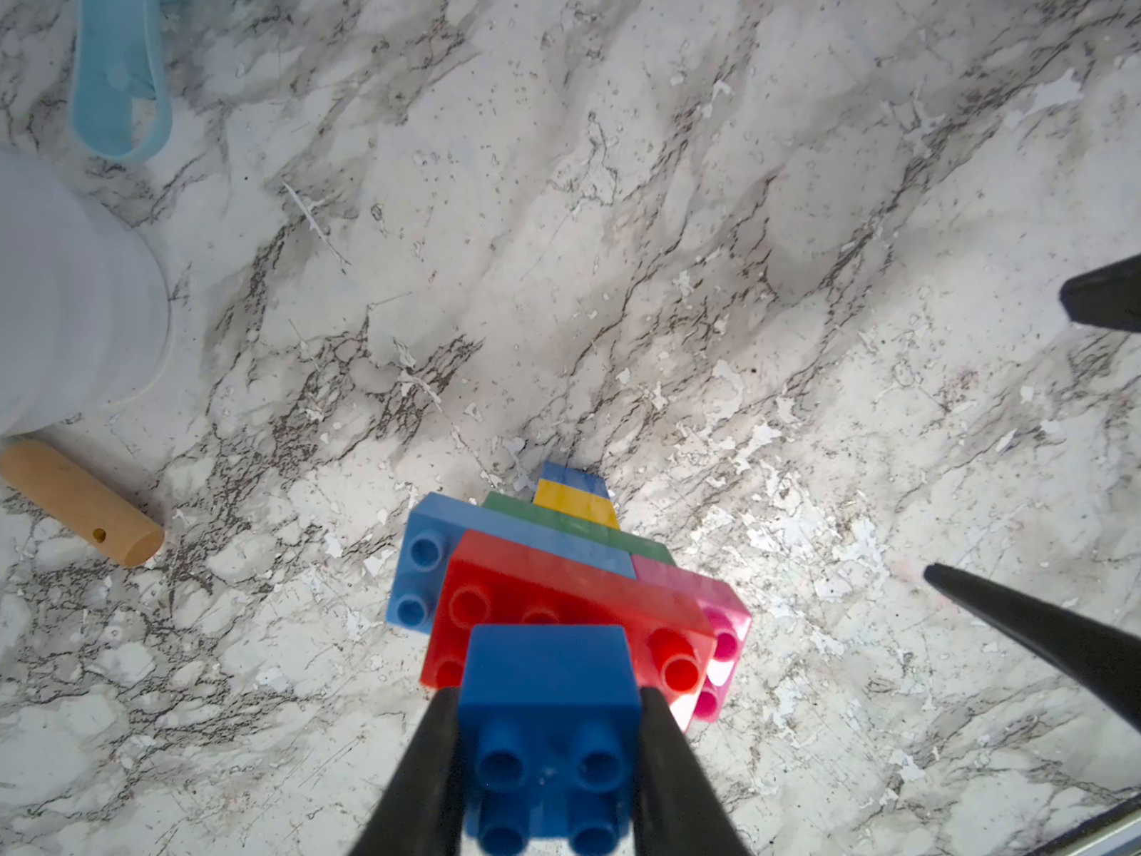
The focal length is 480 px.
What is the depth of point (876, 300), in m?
0.224
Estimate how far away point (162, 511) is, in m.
0.258
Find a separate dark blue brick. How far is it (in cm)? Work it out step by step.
Pixel: (552, 693)
Edges: (461, 740), (637, 740)
Size in pixels = 637 - 461 = 176 px
Physical size ≈ 2.7 cm
Distance = focal length · physical size / size in pixels = 480 · 2.7 / 176 = 7.4 cm
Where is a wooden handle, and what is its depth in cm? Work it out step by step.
Pixel: (38, 471)
Edges: (7, 447), (152, 555)
Size in pixels = √((152 - 7)² + (555 - 447)²) = 181 px
Physical size ≈ 8.5 cm
Distance = focal length · physical size / size in pixels = 480 · 8.5 / 181 = 22.5 cm
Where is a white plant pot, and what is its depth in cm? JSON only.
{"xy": [24, 304], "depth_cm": 16.2}
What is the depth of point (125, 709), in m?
0.276
